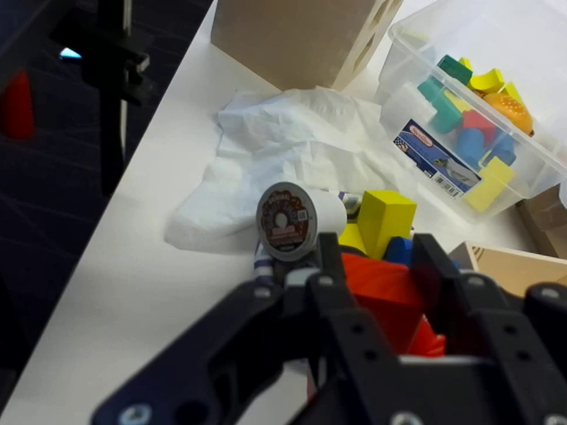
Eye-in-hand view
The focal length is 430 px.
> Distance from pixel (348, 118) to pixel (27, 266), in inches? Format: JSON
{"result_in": 37.1}
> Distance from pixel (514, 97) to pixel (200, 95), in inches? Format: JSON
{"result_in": 16.7}
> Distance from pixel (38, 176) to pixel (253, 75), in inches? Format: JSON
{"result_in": 37.5}
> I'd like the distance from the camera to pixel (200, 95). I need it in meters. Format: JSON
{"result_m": 0.413}
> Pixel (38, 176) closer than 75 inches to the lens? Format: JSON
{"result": true}
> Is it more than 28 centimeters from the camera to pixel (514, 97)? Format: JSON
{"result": true}
